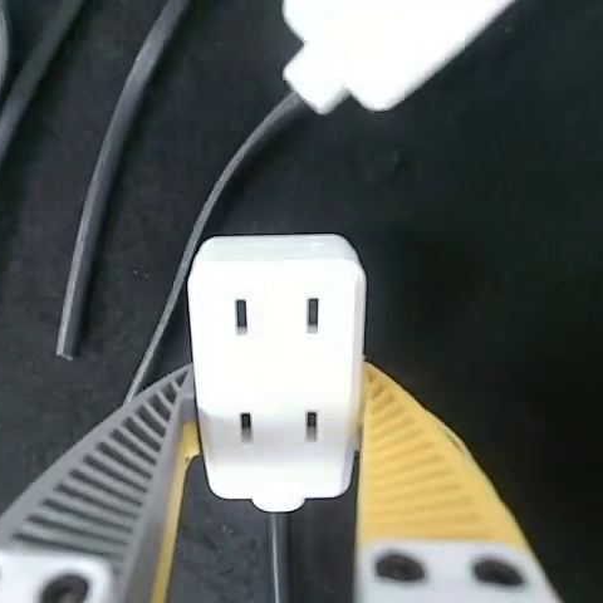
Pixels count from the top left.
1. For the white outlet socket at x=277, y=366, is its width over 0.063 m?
no
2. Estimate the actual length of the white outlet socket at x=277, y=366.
approximately 0.057 m
